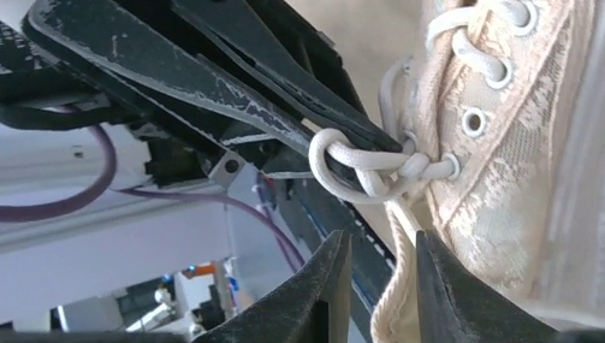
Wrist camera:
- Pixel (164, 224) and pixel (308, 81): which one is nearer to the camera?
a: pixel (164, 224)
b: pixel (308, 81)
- b: pixel (308, 81)
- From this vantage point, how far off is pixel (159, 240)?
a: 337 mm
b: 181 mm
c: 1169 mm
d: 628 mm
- c: 1169 mm
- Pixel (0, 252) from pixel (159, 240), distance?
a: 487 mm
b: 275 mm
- b: 275 mm
